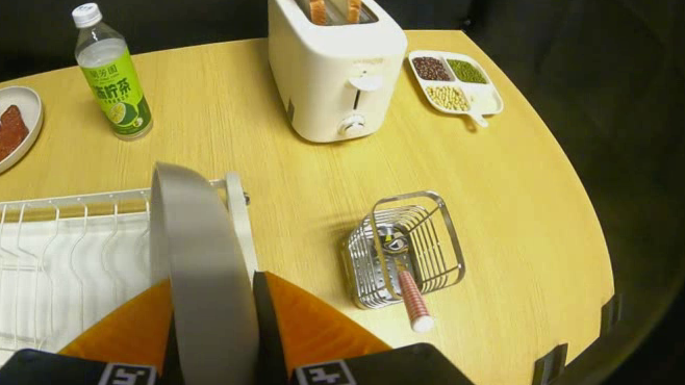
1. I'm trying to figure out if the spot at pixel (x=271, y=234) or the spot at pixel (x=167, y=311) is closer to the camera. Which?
spot at pixel (x=167, y=311)
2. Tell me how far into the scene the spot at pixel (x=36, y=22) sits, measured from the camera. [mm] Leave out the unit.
316
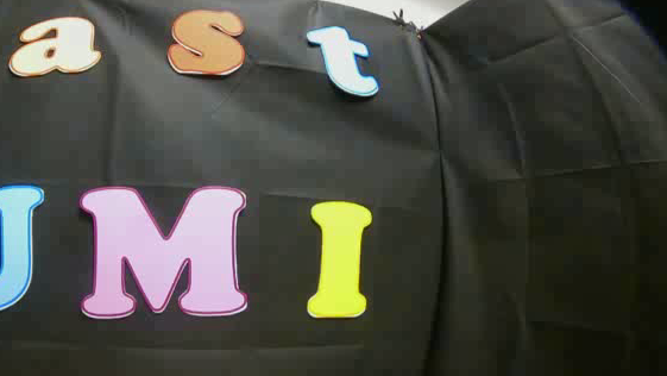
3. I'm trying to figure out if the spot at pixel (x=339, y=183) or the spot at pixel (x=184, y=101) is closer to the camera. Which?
spot at pixel (x=184, y=101)
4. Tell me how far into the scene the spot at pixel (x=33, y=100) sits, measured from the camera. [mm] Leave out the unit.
661
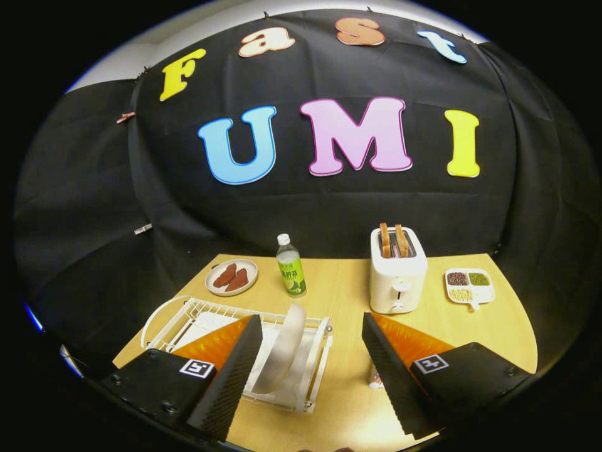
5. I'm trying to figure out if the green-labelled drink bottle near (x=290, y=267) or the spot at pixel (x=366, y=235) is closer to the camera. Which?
green-labelled drink bottle near (x=290, y=267)
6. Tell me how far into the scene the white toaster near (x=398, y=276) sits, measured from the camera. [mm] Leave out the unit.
366
